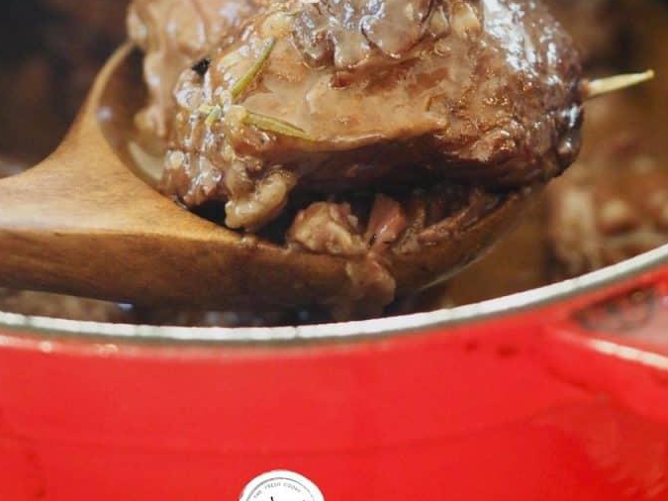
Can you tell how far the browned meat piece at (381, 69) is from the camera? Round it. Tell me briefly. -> The z-distance from the camera to the browned meat piece at (381, 69) is 24 centimeters.
